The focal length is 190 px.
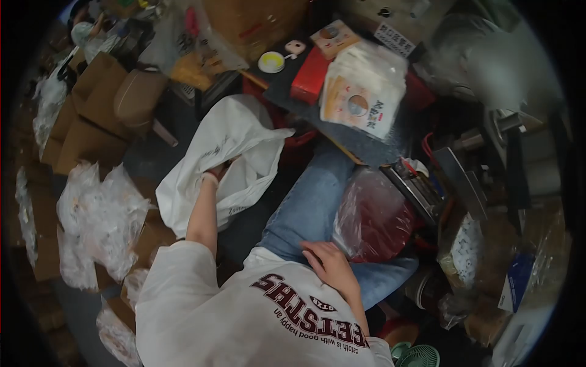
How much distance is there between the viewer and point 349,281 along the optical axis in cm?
32.8

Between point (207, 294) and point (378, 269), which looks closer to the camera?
point (207, 294)

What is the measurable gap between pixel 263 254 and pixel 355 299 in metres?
0.25

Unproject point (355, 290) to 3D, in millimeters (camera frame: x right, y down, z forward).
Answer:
(131, 206, 329)

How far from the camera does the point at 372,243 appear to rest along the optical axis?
0.60 meters

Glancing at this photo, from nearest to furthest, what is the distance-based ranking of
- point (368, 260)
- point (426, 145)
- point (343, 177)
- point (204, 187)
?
1. point (426, 145)
2. point (204, 187)
3. point (343, 177)
4. point (368, 260)

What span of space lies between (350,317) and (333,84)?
1.492 feet

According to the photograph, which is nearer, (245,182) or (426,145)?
(426,145)

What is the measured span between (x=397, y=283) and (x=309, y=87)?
0.62 meters

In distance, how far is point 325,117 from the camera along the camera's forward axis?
38.1 centimetres

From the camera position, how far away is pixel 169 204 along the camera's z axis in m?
0.43

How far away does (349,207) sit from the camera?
54.8 centimetres

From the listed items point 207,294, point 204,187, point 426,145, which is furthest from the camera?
point 204,187

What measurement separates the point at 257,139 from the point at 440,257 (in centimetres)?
56.9

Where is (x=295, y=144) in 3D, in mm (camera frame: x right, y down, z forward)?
(16, -160, 650)

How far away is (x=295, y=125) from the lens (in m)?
0.70

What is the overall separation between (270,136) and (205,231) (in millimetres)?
287

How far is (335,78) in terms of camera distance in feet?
1.13

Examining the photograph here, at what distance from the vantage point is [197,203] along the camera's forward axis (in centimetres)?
41.4

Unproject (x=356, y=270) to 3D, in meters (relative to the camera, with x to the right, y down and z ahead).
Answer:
(0.196, 0.243, 0.502)

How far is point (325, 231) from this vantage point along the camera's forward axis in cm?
49.4

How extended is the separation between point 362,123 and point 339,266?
309 mm

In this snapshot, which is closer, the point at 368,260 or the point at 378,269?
the point at 378,269
